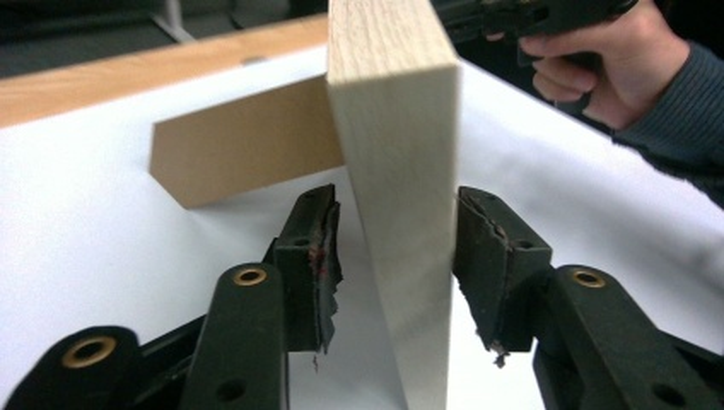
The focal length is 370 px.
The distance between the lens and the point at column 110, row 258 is 0.22 metres.
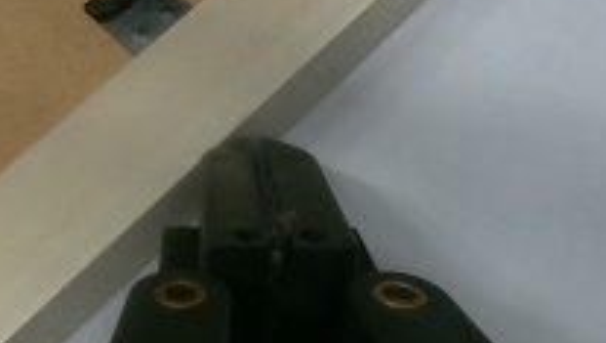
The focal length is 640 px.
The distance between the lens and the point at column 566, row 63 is 0.16 metres.
